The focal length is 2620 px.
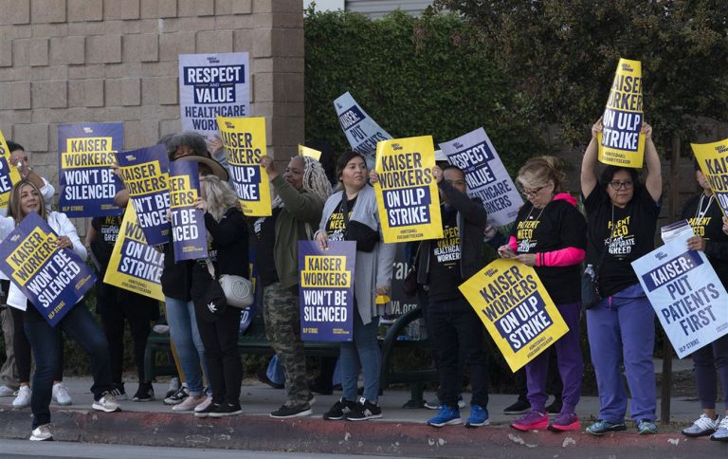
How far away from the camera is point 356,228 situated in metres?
18.3

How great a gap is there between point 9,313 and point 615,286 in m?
7.36

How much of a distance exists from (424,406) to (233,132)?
2837 mm

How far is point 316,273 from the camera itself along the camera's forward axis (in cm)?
1836

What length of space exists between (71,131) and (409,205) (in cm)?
471

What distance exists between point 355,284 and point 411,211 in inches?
37.9

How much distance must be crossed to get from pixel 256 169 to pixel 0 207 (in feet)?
12.1

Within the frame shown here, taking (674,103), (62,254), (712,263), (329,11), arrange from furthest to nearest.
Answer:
(329,11), (674,103), (62,254), (712,263)

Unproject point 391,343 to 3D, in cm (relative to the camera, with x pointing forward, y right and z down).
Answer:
(1948, 21, 85)

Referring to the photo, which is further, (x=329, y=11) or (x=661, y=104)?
(x=329, y=11)

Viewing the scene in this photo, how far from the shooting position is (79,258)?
19.3 metres

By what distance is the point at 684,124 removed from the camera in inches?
912

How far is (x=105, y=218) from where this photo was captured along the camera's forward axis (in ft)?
70.5

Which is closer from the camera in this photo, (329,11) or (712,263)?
(712,263)

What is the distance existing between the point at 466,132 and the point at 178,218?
10.3 meters

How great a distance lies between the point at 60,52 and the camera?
2827 cm

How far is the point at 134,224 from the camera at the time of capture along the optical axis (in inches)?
808

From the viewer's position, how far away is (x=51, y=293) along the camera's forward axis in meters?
18.6

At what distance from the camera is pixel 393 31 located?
2816 cm

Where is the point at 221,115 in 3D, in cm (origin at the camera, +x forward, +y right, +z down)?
(2197, -119, -96)

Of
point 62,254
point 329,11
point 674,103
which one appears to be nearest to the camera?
point 62,254

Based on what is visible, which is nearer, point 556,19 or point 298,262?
point 298,262

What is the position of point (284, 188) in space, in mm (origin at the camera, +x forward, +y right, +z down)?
(18266, -551, -287)
